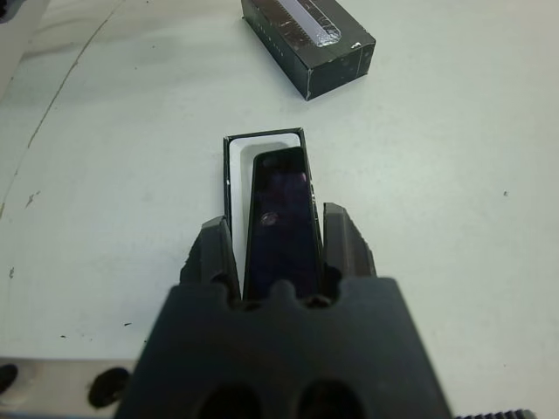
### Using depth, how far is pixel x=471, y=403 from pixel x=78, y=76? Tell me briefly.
roughly 34.9 centimetres

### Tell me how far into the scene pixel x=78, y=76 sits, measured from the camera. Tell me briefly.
Roughly 21.1 centimetres from the viewpoint.

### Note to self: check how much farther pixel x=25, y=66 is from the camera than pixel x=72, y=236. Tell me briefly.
About 5.6 centimetres.

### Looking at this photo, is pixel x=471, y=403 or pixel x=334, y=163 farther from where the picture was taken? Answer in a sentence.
Pixel x=334, y=163, it's more distant.

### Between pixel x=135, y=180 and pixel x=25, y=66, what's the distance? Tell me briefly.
Just about 17.5 centimetres.

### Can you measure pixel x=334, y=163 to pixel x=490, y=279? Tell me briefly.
approx 11.3 centimetres

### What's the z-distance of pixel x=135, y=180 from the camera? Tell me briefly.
17.5 centimetres from the camera.

